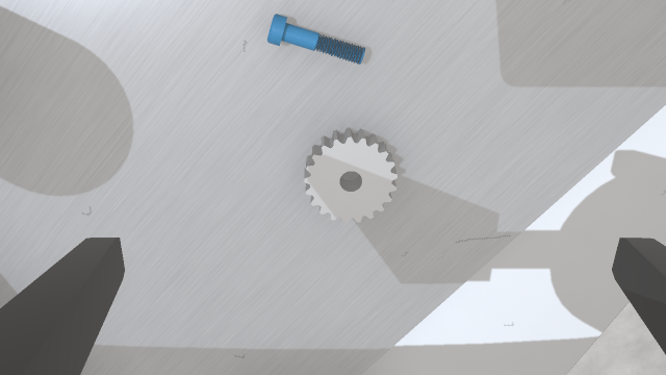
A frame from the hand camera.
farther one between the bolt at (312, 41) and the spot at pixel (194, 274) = spot at pixel (194, 274)
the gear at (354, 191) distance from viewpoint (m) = 0.208
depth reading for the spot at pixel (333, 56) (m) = 0.199
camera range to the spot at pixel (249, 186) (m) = 0.217
